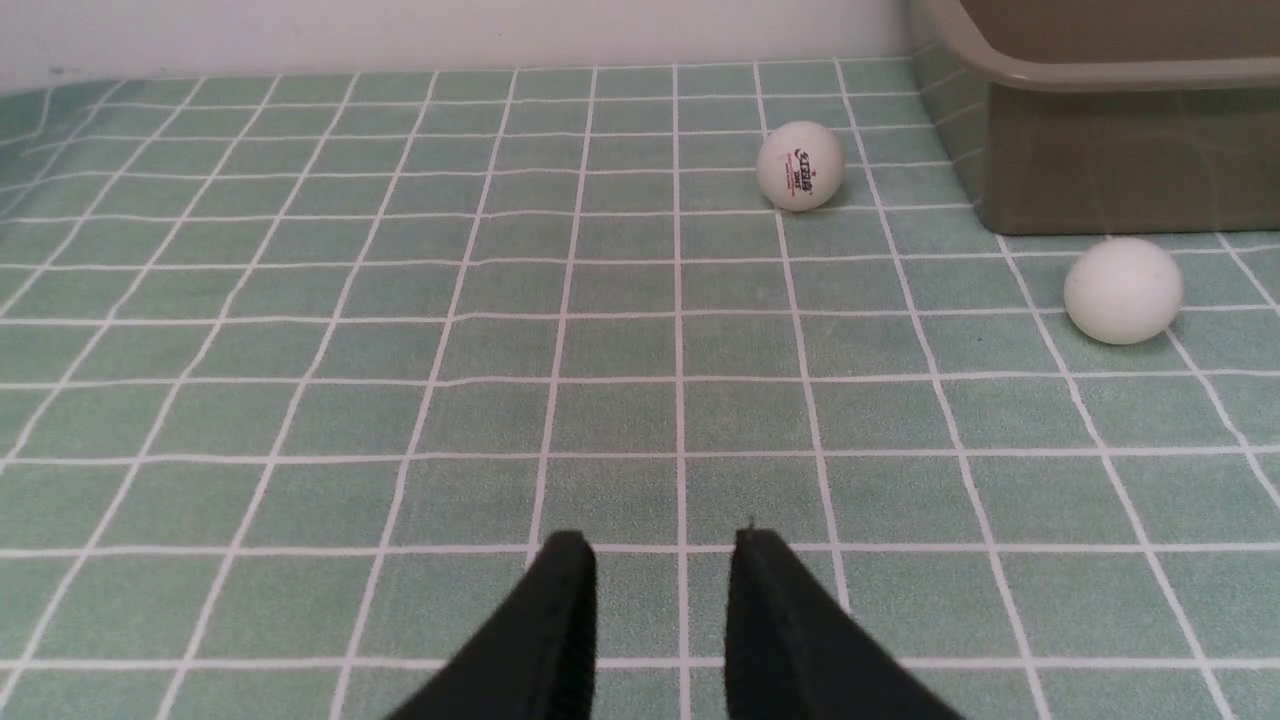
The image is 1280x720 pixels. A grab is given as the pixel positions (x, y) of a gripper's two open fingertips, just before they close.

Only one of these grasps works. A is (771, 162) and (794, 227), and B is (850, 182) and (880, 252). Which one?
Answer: A

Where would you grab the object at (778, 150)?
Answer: [[715, 179], [885, 194]]

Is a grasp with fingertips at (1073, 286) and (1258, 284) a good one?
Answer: No

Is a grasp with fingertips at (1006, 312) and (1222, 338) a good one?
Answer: Yes

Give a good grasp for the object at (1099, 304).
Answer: [[1027, 332], [1198, 310]]

